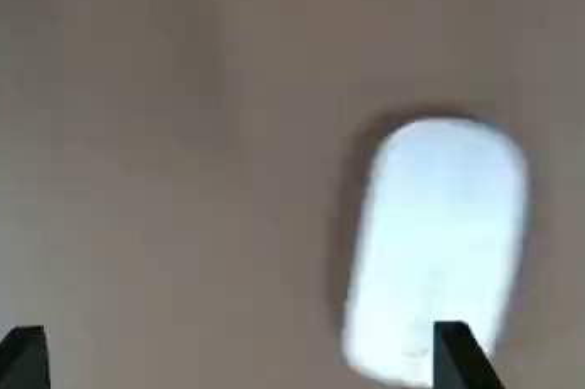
Query: From end to end, how long is the white mouse?
Result: Roughly 4.4 in.
